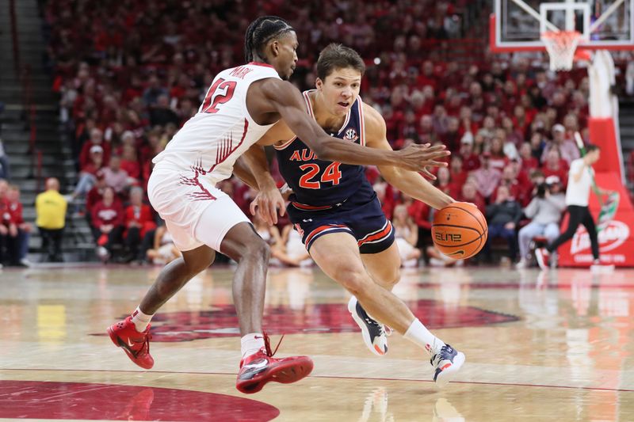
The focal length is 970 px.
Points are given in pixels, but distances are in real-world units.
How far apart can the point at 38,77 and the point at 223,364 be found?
1794 cm

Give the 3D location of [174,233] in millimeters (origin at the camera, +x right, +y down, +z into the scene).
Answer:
(-731, 118, 4977)

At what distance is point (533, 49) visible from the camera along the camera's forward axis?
1432 cm

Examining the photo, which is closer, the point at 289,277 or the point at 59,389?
the point at 59,389

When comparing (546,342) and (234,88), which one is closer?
(234,88)

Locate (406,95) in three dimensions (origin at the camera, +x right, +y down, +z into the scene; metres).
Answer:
(1.72, -2.23, 18.69)

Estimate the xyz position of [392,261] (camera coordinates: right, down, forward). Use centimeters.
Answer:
(45, 30, 579)

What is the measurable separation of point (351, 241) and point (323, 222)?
0.26 meters

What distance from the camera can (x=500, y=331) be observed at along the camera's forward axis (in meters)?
7.02

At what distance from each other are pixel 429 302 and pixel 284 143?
167 inches

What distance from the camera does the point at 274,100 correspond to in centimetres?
463

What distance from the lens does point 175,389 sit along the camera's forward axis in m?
4.70

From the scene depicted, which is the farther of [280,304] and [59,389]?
[280,304]

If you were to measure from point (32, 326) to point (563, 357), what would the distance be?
3937mm

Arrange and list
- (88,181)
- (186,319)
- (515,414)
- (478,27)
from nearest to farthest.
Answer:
(515,414) → (186,319) → (88,181) → (478,27)

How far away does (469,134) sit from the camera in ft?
56.2

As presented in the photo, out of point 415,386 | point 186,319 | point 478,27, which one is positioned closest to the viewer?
point 415,386

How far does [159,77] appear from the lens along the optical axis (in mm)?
21203

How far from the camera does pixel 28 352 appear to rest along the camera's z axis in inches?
232

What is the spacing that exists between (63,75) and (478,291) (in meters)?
13.6

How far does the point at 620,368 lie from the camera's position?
530 cm

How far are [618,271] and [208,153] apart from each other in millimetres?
10385

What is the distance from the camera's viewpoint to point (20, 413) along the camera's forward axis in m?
4.01
